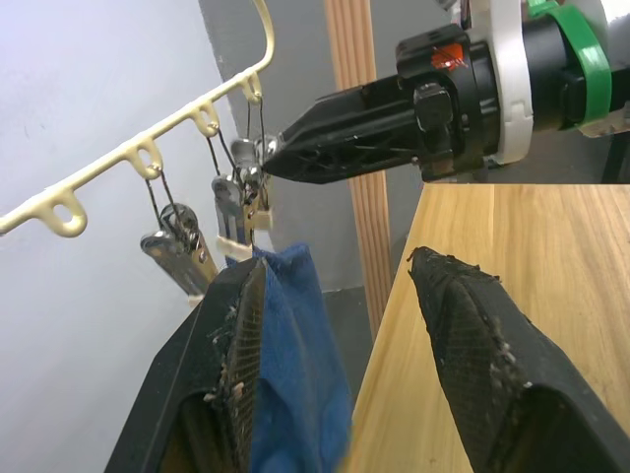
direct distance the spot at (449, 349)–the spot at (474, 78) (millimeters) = 109
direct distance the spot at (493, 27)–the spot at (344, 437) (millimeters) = 245
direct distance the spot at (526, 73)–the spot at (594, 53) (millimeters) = 24
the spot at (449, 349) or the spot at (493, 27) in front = spot at (449, 349)
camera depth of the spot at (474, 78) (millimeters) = 144
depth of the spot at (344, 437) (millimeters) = 258
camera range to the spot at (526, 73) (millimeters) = 139
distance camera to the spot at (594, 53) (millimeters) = 136
